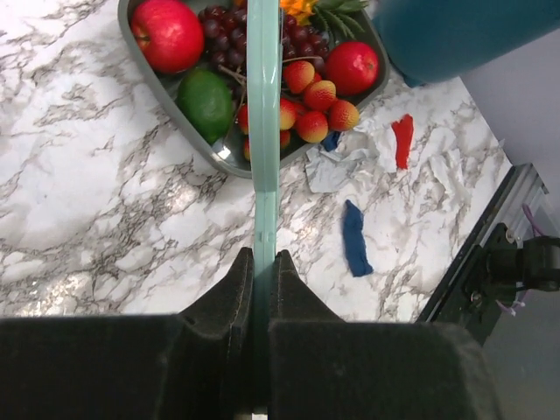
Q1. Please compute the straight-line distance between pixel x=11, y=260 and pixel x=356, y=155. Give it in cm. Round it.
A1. 44

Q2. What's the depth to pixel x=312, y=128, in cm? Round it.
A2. 41

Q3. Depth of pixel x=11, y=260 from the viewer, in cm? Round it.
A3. 33

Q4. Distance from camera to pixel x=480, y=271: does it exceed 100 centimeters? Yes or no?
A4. No

